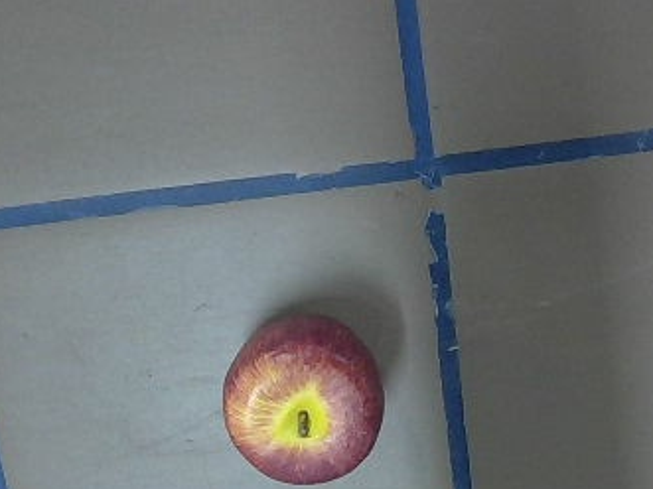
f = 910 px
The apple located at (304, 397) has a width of 0.074 m.
